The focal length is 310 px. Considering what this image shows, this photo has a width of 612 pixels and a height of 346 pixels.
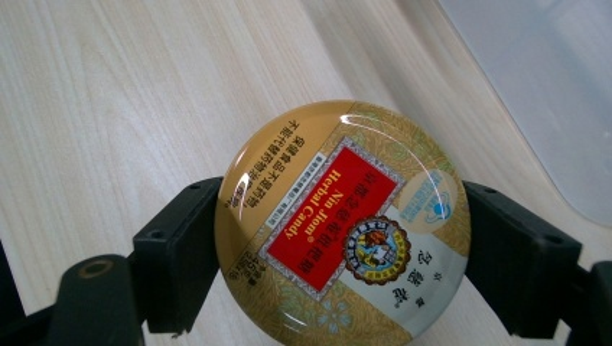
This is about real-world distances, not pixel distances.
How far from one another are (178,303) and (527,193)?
0.150 m

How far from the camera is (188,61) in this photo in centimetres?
15.7

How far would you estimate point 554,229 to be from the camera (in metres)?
0.065

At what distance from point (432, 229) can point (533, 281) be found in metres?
0.021

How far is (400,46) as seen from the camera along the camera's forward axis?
0.155 meters

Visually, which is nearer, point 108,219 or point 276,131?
point 276,131

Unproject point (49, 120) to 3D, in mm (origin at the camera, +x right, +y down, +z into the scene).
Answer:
(-127, -26, 154)

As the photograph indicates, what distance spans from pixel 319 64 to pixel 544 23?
4.49 inches

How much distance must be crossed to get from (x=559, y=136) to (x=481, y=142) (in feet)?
0.120

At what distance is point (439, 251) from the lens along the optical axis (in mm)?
73

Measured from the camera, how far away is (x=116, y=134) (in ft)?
0.497

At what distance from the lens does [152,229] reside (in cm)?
6.4

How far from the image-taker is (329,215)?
0.074 meters

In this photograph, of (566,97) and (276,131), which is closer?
(276,131)

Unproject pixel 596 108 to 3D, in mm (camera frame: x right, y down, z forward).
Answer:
(138, -30, 147)

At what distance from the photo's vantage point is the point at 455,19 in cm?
15.7
